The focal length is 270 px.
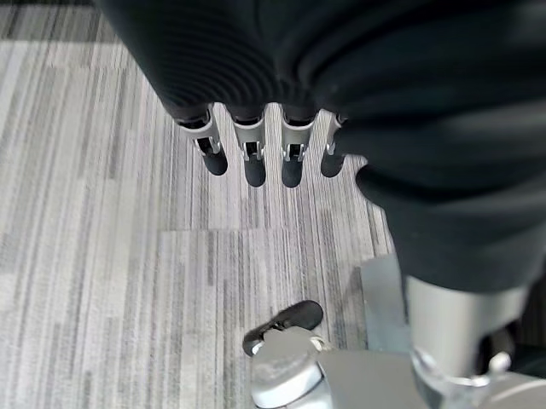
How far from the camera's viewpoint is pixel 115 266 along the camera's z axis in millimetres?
538

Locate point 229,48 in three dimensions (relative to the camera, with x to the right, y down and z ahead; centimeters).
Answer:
(-1.2, -4.2, 6.5)

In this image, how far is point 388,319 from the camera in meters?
0.531

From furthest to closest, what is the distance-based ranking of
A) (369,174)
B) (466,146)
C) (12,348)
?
(12,348), (369,174), (466,146)

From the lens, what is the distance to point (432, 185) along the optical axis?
0.193 feet

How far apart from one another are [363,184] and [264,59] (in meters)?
0.043

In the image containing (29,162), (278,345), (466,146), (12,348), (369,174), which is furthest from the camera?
(29,162)

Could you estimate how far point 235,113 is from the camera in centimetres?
11.9

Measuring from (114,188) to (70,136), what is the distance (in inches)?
6.72

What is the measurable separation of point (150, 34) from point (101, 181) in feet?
2.075

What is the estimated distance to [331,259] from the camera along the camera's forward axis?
0.611 meters

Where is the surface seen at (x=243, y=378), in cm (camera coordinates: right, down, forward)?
(-6.9, 30.8, 51.9)

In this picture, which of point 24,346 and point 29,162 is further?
point 29,162

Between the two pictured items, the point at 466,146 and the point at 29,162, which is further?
the point at 29,162

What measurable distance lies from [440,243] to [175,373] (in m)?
0.572

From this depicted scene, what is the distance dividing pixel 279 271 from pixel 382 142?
0.541 meters

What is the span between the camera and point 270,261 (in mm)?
589

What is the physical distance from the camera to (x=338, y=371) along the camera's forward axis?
24.7 cm

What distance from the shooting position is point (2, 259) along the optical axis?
1.703 ft

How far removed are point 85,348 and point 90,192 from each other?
0.309 m

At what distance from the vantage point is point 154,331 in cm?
51.7

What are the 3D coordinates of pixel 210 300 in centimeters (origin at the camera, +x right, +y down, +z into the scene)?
(-14.1, 16.5, 54.6)

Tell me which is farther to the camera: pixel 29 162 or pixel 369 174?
pixel 29 162
